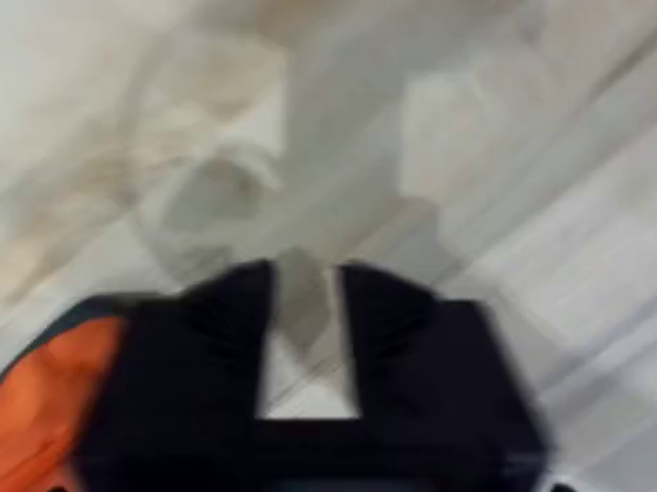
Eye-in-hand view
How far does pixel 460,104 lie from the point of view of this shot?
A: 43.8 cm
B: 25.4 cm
B: 25.4 cm

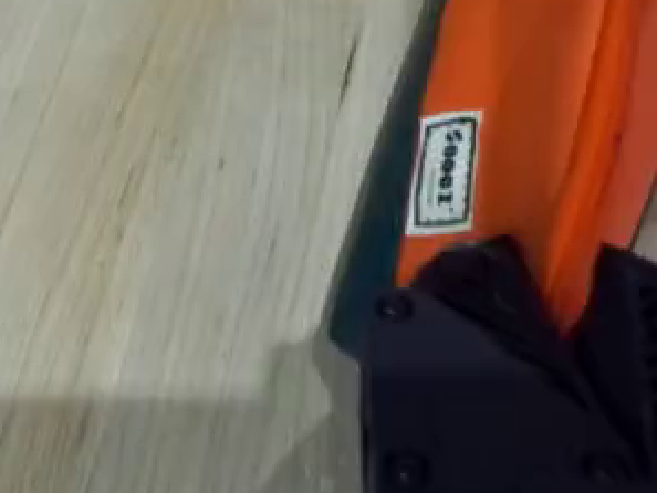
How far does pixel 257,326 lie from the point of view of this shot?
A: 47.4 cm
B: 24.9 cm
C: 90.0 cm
B: 24.9 cm

